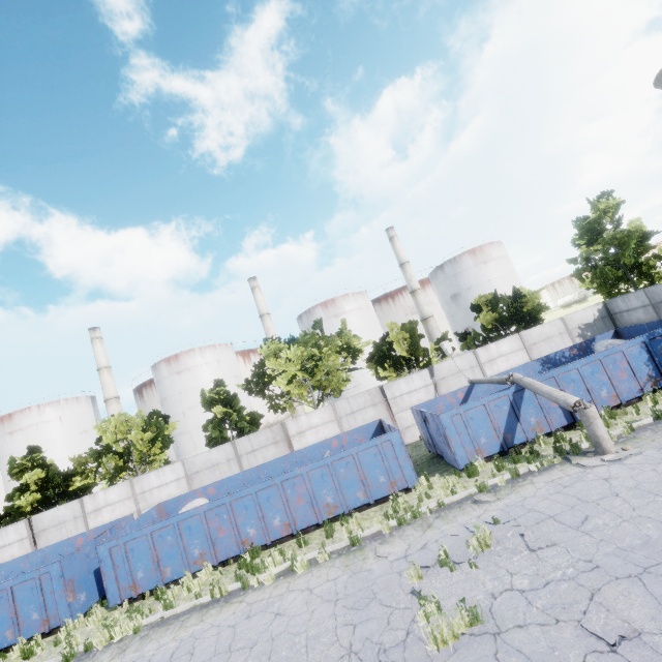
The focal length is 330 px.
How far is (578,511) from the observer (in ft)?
25.4

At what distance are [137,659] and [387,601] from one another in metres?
6.73

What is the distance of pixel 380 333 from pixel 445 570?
4634 centimetres

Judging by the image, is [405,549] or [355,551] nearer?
[405,549]

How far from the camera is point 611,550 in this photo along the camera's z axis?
6.25m

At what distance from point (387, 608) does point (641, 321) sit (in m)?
21.3

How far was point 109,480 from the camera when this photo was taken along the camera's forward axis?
66.4 feet

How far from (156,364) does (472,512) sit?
51272 mm

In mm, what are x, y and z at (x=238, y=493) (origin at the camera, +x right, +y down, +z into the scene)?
(-3402, 5987, 12164)

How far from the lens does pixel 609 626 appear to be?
4.85 meters

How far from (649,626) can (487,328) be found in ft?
65.8

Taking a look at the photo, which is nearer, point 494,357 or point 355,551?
point 355,551

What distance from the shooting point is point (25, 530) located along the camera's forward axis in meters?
18.2

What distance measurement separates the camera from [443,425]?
1249 cm

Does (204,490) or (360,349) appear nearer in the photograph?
(204,490)

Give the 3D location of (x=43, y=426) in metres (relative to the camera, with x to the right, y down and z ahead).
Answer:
(-42.33, 14.11, 48.81)

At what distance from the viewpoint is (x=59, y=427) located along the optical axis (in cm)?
4981

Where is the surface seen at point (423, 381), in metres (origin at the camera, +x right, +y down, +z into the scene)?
(5.49, 2.98, 19.64)

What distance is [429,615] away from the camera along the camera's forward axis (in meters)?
6.24

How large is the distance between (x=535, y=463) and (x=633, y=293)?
14907 millimetres

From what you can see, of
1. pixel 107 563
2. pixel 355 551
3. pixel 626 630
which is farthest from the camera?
pixel 107 563

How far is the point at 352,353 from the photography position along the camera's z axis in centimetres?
2300

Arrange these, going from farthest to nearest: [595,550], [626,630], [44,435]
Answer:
[44,435] → [595,550] → [626,630]
